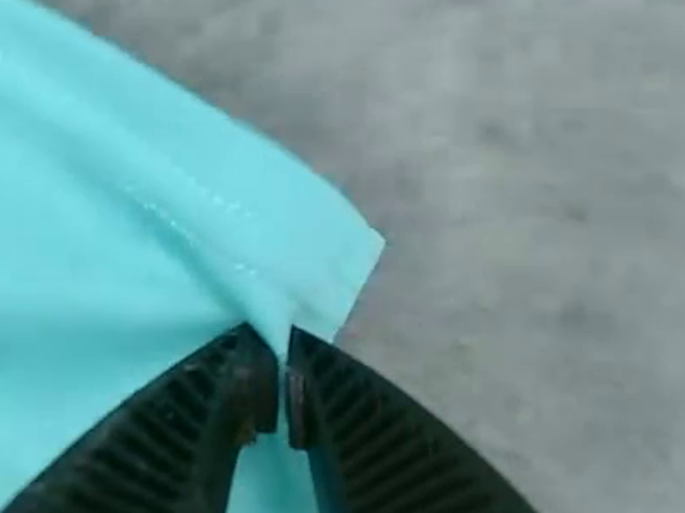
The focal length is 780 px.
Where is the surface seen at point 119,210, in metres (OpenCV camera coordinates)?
(-0.043, -0.009, 0.149)

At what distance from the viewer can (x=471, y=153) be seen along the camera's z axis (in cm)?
19.2

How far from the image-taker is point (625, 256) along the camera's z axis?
0.707ft

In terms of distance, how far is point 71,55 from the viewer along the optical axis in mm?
144

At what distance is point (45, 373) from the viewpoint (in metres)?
0.152

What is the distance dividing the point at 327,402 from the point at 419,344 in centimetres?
8.4

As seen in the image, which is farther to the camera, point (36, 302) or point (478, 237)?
point (478, 237)

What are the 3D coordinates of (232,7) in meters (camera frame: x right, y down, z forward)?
(-0.024, -0.053, 0.166)

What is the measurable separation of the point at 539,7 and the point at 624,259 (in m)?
0.072

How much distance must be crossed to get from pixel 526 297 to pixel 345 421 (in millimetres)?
108

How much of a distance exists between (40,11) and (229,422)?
0.085m

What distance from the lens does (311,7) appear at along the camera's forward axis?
6.78 inches

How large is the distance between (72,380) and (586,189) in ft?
0.444

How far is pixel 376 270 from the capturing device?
18.9 centimetres

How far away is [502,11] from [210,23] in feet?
0.232

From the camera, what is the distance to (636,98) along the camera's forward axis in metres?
0.205

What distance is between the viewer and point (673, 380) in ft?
0.755

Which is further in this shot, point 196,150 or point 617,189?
point 617,189

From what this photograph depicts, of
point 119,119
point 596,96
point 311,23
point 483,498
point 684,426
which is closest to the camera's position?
point 483,498

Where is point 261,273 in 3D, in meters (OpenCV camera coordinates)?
(-0.015, 0.003, 0.148)

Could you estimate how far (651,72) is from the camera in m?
0.205

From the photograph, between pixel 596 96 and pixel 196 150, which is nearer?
pixel 196 150

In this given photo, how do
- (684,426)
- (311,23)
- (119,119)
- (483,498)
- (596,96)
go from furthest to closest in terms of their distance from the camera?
(684,426) > (596,96) > (311,23) > (119,119) > (483,498)
